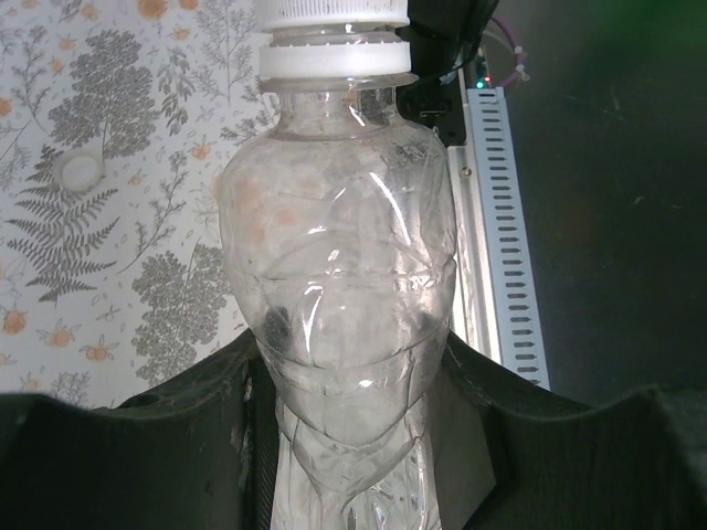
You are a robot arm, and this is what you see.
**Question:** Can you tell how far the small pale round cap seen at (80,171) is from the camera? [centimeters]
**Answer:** 41cm.

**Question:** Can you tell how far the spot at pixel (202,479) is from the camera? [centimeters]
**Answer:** 7cm.

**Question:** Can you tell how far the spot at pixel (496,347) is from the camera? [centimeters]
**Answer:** 39cm.

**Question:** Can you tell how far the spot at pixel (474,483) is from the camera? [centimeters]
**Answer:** 8cm.

